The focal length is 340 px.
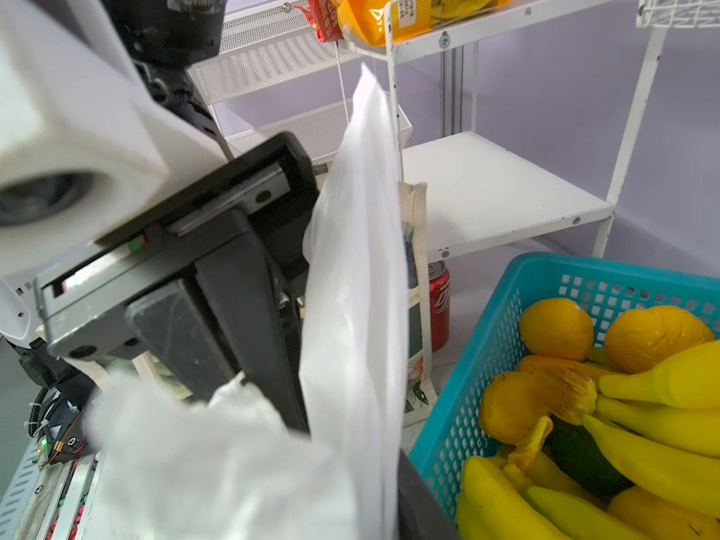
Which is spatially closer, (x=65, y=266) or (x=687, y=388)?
(x=65, y=266)

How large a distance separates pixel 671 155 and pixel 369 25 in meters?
0.38

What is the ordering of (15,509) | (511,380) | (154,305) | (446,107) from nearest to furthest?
(154,305)
(511,380)
(15,509)
(446,107)

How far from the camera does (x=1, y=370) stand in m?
0.55

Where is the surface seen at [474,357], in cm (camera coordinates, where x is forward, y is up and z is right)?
(31.6, -7.3, 9.9)

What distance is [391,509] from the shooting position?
6.7 cm

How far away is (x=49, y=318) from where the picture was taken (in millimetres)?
92

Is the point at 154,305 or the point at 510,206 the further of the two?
the point at 510,206

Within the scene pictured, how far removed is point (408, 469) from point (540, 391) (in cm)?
25.2

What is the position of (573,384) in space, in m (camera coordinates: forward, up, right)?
(0.269, -0.079, 0.153)

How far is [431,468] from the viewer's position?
25.6 centimetres

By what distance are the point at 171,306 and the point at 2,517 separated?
0.53m

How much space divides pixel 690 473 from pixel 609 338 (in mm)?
161

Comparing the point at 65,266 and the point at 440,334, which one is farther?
the point at 440,334

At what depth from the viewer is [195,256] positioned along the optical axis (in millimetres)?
97

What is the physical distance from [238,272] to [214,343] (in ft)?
0.07

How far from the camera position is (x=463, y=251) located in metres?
0.35

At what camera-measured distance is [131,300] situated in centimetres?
9.4

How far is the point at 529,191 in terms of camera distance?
404mm

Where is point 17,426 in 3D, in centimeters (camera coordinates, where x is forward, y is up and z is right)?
(44.5, -22.6, -52.5)

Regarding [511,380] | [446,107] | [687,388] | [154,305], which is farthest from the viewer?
[446,107]

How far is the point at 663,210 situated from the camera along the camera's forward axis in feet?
1.49
